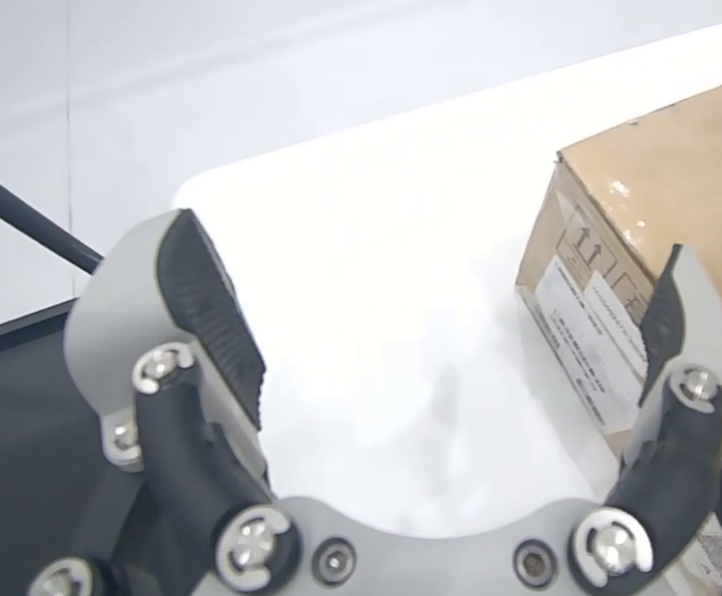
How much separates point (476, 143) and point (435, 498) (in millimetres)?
282

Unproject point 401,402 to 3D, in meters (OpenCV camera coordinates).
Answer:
(0.029, 0.072, 0.342)

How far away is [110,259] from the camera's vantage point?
0.097 m

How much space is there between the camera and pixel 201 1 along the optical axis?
58.82 inches

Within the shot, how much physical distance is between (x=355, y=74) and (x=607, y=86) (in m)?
1.029

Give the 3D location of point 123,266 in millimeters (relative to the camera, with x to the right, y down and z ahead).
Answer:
(-44, -6, 95)

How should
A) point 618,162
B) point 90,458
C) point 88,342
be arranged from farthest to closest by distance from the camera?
1. point 90,458
2. point 618,162
3. point 88,342

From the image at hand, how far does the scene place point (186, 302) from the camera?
3.81 inches

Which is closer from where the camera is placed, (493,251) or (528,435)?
(528,435)

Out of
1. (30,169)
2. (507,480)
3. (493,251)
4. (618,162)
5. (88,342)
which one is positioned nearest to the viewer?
(88,342)

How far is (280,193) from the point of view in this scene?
0.413 m

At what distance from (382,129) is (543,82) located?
0.163 meters

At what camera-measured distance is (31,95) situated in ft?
4.714

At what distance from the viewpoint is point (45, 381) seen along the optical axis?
64.4cm

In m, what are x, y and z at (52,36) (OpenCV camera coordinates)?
(-0.993, -0.829, 1.521)

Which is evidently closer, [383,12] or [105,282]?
[105,282]

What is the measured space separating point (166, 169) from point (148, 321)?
1.314 m

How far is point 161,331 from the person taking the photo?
0.294 ft

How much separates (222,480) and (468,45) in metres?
1.465

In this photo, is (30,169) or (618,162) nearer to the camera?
(618,162)

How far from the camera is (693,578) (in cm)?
26.6

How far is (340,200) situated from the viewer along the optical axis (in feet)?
1.320

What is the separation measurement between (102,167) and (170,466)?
56.52 inches
